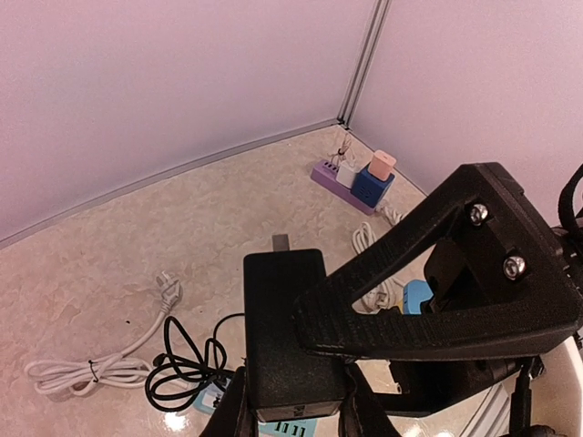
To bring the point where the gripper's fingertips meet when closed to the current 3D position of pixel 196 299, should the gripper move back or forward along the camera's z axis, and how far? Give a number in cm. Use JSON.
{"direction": "forward", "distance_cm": 37.1}

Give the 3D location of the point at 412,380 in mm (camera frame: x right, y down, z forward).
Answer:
(56, 76, 132)

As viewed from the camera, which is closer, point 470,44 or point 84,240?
point 84,240

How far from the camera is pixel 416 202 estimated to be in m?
0.722

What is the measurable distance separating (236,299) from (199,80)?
405 millimetres

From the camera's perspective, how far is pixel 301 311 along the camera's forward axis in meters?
0.078

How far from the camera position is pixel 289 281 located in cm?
9.4

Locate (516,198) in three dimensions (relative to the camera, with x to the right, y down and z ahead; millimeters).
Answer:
(69, -6, 82)

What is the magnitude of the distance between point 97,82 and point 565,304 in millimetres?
583

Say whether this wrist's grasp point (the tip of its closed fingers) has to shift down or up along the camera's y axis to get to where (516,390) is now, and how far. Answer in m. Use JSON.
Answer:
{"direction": "down", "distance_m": 0.022}

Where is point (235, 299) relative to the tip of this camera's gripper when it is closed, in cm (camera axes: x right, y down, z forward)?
(-8.9, 7.4, 38.4)

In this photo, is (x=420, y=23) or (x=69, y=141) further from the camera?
(x=420, y=23)

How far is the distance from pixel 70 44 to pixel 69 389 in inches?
19.43

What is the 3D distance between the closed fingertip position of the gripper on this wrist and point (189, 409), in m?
0.355

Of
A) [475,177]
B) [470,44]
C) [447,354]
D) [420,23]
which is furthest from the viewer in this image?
[420,23]

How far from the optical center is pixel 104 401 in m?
0.330

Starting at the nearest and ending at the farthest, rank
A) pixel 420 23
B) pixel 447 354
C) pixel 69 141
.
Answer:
pixel 447 354, pixel 69 141, pixel 420 23

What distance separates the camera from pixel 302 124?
85.2 centimetres

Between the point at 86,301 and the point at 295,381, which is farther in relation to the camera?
the point at 86,301

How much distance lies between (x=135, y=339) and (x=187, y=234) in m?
0.206

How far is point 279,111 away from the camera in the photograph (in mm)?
759

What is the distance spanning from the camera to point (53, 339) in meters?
0.363

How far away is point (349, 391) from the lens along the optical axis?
7.6 cm

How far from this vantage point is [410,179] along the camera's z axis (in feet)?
2.795

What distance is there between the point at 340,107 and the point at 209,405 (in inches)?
32.91

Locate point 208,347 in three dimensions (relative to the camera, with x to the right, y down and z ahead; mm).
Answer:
(-118, 180, 417)

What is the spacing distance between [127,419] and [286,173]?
0.557 m
